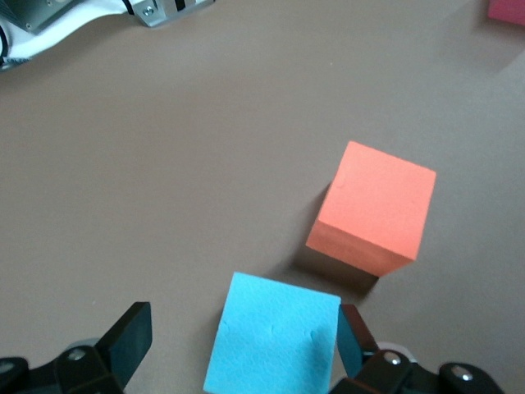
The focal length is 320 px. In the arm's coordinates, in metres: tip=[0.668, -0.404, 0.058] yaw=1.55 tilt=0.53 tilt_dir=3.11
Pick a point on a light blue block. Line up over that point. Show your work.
Light blue block: at (274, 348)
Spot straight below the gripper: (245, 321)
Offset right in the picture ≈ 0.015 m
Offset up in the picture ≈ -0.014 m
Picture right, in the arm's axes = (cos(yaw), sin(yaw)) = (cos(1.55), sin(1.55)) = (0.021, 1.000)
Picture up, in the arm's axes = (-sin(yaw), cos(yaw)) = (-1.000, 0.021)
Move = offset right * picture right + offset up * picture up = 0.015 * (0.021, 1.000) + (-0.014) * (-1.000, 0.021) = (0.014, 0.015) m
Goal = tip + move = (0.668, -0.404) + (0.014, 0.015) = (0.682, -0.389) m
Distance to move = sqrt(0.014^2 + 0.015^2) = 0.021 m
Lined up already (within 0.02 m)? 0.021 >= 0.02, so no
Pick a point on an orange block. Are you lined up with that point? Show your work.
Orange block: at (369, 225)
Spot straight below the gripper: (245, 321)
Offset right in the picture ≈ 0.073 m
Offset up in the picture ≈ 0.052 m
Picture right, in the arm's axes = (cos(yaw), sin(yaw)) = (cos(1.55), sin(1.55)) = (0.021, 1.000)
Picture up, in the arm's axes = (-sin(yaw), cos(yaw)) = (-1.000, 0.021)
Move = offset right * picture right + offset up * picture up = 0.073 * (0.021, 1.000) + 0.052 * (-1.000, 0.021) = (-0.050, 0.074) m
Goal = tip + move = (0.668, -0.404) + (-0.050, 0.074) = (0.618, -0.330) m
Distance to move = sqrt((-0.050)^2 + 0.074^2) = 0.089 m
Lined up (within 0.02 m)? 0.089 >= 0.02, so no
